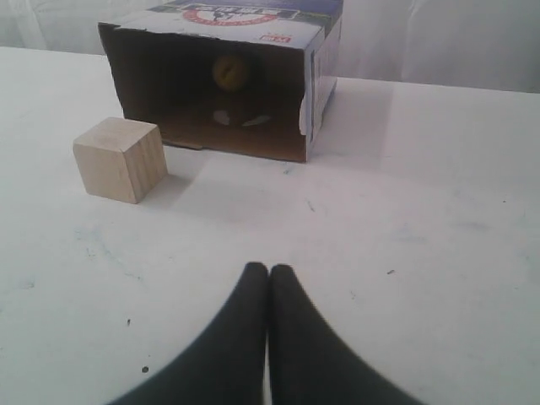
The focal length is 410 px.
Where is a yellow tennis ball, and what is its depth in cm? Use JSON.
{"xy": [231, 69], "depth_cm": 61.3}
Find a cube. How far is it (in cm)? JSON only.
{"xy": [119, 155], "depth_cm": 39.2}
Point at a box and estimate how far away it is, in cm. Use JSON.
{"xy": [164, 50], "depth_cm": 56.4}
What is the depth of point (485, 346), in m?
0.285
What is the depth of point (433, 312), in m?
0.309
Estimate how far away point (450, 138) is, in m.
0.525
